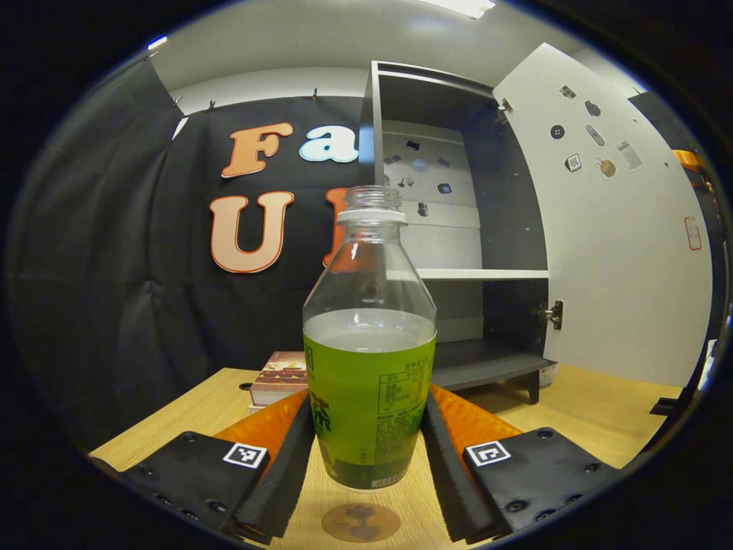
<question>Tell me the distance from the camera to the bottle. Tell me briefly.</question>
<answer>Its depth is about 89 millimeters.</answer>
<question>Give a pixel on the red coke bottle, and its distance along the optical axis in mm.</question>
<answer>I don't see any red coke bottle in this image.</answer>
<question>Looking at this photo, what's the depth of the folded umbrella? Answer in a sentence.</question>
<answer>I can't tell, because I don't see any folded umbrella.</answer>
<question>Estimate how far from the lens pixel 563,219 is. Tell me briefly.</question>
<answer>Approximately 345 millimeters.</answer>
